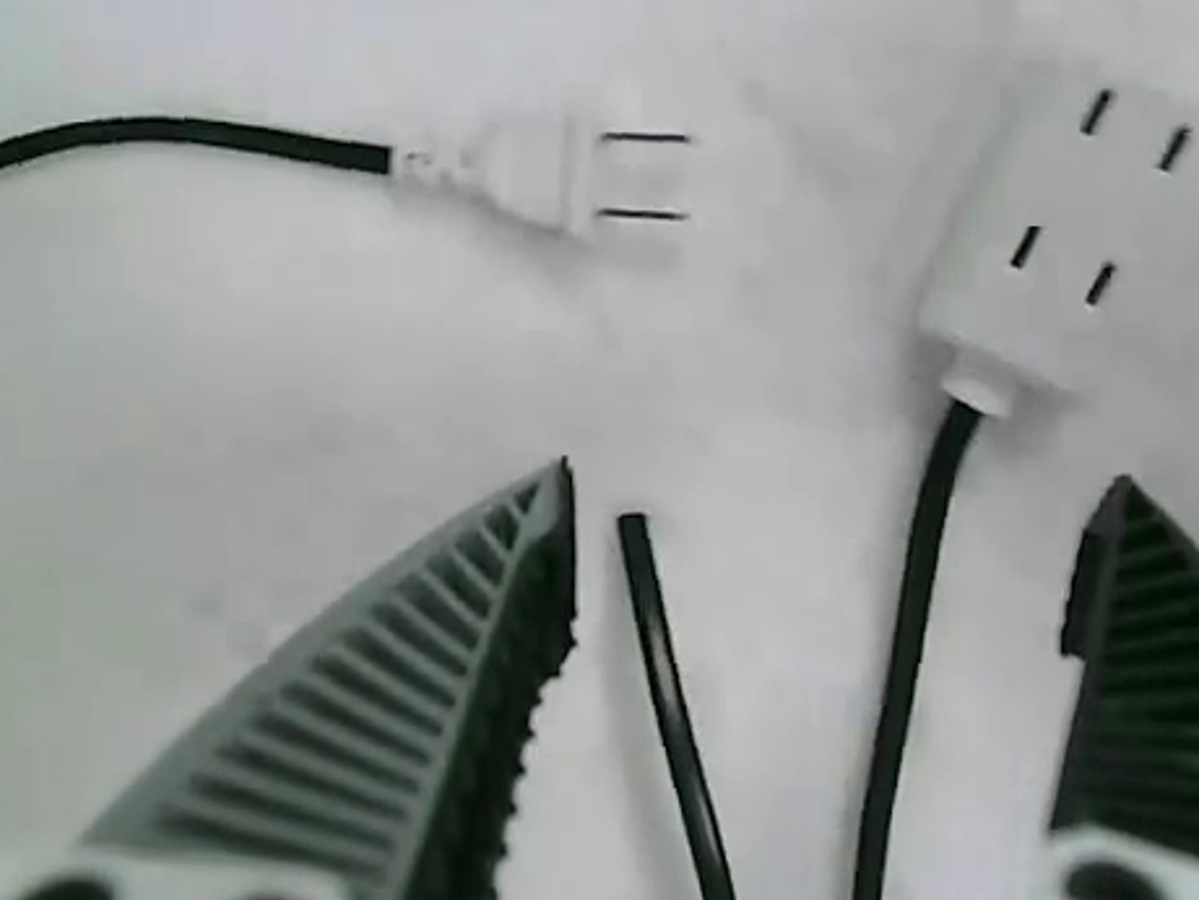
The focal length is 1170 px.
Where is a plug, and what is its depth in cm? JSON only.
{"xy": [1106, 196], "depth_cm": 19.2}
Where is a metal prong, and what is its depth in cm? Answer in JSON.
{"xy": [609, 211], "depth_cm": 20.5}
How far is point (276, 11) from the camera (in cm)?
21.7
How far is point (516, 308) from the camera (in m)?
0.21
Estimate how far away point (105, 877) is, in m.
0.07
